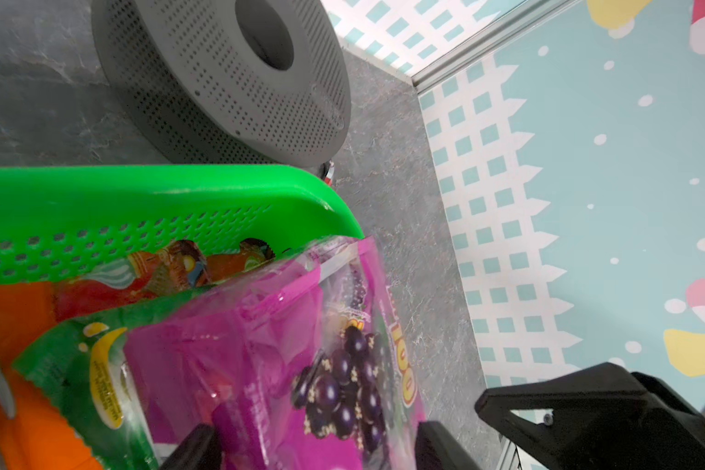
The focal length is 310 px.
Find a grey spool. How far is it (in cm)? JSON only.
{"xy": [227, 77], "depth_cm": 20.0}
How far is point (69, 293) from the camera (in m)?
0.130
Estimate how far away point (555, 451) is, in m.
0.179
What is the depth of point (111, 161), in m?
0.206
